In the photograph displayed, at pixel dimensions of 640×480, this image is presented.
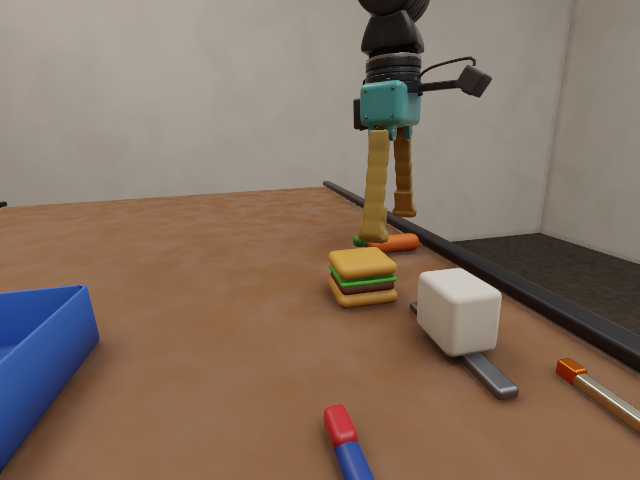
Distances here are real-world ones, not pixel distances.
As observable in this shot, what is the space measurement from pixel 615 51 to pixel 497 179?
3.852 ft

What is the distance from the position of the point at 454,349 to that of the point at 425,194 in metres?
2.963

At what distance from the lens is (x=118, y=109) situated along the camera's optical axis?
240.0 cm

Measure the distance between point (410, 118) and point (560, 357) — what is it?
0.926 feet

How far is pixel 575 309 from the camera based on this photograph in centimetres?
27.3

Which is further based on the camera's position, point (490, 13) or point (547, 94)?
point (547, 94)

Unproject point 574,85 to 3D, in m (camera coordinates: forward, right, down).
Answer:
(2.880, 2.131, -1.294)

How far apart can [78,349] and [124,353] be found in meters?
0.030

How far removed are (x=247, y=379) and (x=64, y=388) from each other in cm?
12.2

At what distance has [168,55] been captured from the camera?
2371 mm

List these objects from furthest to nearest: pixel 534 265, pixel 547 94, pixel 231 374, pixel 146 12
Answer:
pixel 547 94 > pixel 534 265 > pixel 146 12 > pixel 231 374

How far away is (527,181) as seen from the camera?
319.7cm

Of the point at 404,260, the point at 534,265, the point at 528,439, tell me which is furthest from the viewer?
the point at 534,265

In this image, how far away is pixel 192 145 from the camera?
100.59 inches

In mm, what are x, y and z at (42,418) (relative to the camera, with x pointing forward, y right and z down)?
(204, -165, 106)

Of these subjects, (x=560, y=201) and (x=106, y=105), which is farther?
(x=560, y=201)

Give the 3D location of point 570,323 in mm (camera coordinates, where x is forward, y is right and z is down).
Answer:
(264, 193, 64)

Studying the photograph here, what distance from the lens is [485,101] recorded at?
2.907 m

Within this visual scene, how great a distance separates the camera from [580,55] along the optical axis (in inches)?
110.44

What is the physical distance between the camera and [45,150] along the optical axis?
238.1cm

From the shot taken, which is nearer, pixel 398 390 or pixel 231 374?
pixel 398 390

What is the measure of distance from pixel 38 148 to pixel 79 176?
0.965 feet

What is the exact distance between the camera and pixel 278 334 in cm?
28.2
